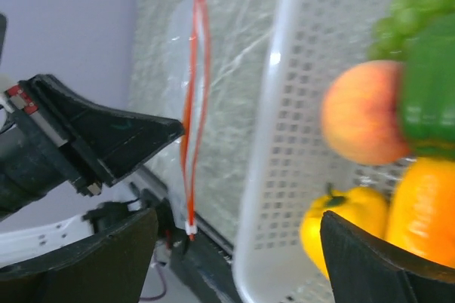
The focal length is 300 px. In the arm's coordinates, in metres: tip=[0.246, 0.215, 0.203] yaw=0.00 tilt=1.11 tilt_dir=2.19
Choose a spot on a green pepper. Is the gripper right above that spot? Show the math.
Green pepper: pixel (440, 111)
Spot straight below the gripper: (375, 196)
Gap right in the image ≈ 0.059 m
Gap up in the image ≈ 0.056 m
Image right, in the arm's axes = (cos(yaw), sin(yaw)) = (cos(0.00), sin(0.00)) = (1.000, 0.000)
Image up, in the arm's axes = (-sin(yaw), cos(yaw)) = (0.000, 1.000)
Move = gap right × image right + gap up × image up = 0.059 × (1.000, 0.000) + 0.056 × (0.000, 1.000) = (0.059, 0.056) m
New position = tip + move = (0.246, 0.215) + (0.059, 0.056) = (0.305, 0.271) m
Distance to move = √(0.059² + 0.056²) = 0.081 m
Lined up (within 0.02 m)? 0.081 ≥ 0.02, so no
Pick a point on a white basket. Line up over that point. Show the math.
White basket: pixel (321, 39)
Spot straight below the gripper: (375, 196)
Gap right in the image ≈ -0.033 m
Gap up in the image ≈ 0.128 m
Image right, in the arm's axes = (cos(yaw), sin(yaw)) = (cos(0.00), sin(0.00)) = (1.000, 0.000)
Image up, in the arm's axes = (-sin(yaw), cos(yaw)) = (0.000, 1.000)
Move = gap right × image right + gap up × image up = -0.033 × (1.000, 0.000) + 0.128 × (0.000, 1.000) = (-0.033, 0.128) m
New position = tip + move = (0.246, 0.215) + (-0.033, 0.128) = (0.213, 0.343) m
Distance to move = √((-0.033)² + 0.128²) = 0.132 m
Lined up already (within 0.02 m)? 0.132 ≥ 0.02, so no
